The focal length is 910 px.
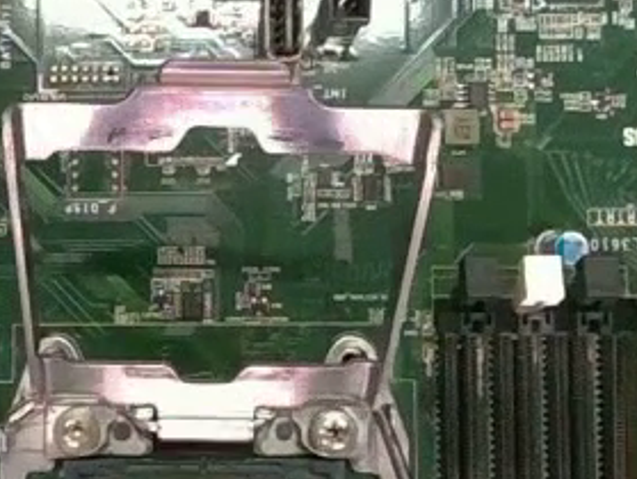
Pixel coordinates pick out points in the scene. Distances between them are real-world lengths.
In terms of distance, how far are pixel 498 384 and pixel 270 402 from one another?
42 mm

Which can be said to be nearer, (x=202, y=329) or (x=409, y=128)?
(x=409, y=128)

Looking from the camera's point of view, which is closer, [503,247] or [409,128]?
[409,128]

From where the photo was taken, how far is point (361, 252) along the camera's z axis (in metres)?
0.175

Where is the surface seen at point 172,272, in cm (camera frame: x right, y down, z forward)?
(-2.7, 0.6, 16.9)

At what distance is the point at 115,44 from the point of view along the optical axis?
0.560ft

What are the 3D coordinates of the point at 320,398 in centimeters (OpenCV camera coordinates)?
(0.0, 2.9, 16.8)

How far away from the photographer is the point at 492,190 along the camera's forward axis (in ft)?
0.591

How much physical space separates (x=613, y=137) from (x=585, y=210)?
0.015 m

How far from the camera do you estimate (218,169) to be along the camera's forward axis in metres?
0.172

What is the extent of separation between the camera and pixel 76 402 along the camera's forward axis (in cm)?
16.0

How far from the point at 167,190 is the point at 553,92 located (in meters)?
0.076

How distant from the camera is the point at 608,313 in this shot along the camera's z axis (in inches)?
6.84

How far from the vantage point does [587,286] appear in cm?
16.3

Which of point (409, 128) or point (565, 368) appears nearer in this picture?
point (409, 128)

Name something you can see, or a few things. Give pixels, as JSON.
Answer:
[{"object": "cpu cover", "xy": [220, 124]}]

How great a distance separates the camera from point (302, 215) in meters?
0.174

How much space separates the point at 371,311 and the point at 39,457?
6.7 cm
